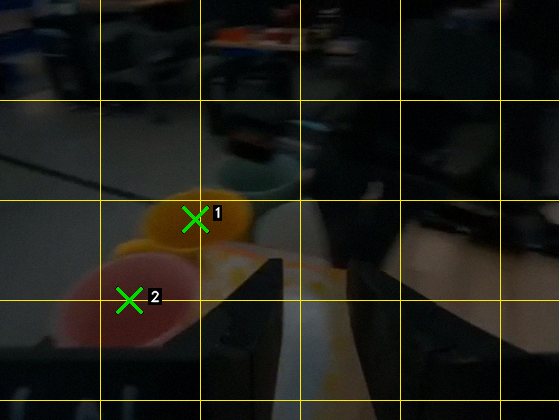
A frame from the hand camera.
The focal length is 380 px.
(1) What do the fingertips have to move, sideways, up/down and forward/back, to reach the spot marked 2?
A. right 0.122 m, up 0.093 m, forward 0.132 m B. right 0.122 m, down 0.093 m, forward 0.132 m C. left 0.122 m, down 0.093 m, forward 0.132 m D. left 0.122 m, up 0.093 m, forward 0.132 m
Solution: C.
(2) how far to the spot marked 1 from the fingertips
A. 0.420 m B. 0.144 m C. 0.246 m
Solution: C.
